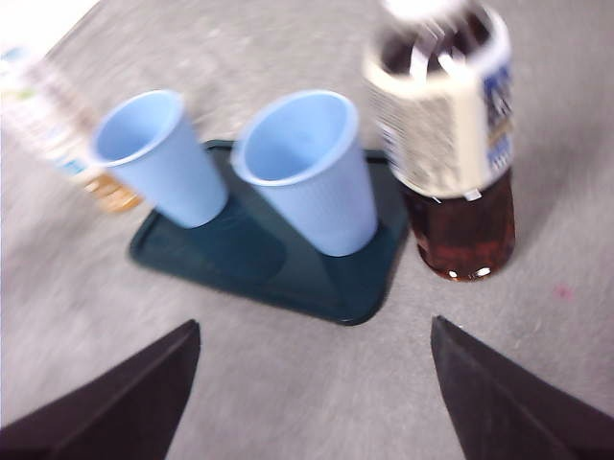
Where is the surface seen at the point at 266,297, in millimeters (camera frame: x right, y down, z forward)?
(-38, 55, 343)

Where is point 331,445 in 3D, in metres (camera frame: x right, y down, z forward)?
(0.010, 0.134, 0.268)

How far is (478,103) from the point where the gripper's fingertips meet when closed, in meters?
0.119

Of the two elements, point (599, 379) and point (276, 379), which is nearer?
point (599, 379)

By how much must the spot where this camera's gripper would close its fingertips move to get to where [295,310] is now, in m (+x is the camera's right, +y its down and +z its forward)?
(-0.015, 0.032, 0.203)

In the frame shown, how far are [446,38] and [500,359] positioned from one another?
0.130 m

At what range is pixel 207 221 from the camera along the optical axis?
16.38 inches

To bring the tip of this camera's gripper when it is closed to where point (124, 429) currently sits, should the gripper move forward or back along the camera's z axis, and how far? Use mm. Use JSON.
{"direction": "back", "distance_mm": 40}

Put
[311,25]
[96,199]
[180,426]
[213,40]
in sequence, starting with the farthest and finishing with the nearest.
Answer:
1. [213,40]
2. [311,25]
3. [96,199]
4. [180,426]

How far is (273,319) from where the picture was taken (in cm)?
33.3

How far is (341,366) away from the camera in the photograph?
0.294 m

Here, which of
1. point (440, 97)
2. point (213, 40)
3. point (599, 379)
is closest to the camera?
point (440, 97)

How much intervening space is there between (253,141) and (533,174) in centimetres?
20.9

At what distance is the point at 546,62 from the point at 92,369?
0.474 m

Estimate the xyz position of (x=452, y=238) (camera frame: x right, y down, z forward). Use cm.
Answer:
(8.3, 0.6, 26.2)

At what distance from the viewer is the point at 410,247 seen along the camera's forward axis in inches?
12.89

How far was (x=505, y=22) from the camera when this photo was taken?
43.3 centimetres

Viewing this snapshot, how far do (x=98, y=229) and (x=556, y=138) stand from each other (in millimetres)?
452

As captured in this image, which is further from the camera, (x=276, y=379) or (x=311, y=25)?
(x=311, y=25)

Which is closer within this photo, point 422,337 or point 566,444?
point 566,444

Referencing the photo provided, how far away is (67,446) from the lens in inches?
2.69

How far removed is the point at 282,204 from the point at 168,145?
0.120 metres

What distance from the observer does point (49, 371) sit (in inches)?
15.11

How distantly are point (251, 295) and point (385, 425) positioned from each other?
5.61 inches

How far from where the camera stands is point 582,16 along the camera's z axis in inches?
15.81

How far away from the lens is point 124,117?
15.02 inches

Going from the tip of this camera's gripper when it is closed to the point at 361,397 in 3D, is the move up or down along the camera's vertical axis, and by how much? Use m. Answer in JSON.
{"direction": "down", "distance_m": 0.078}
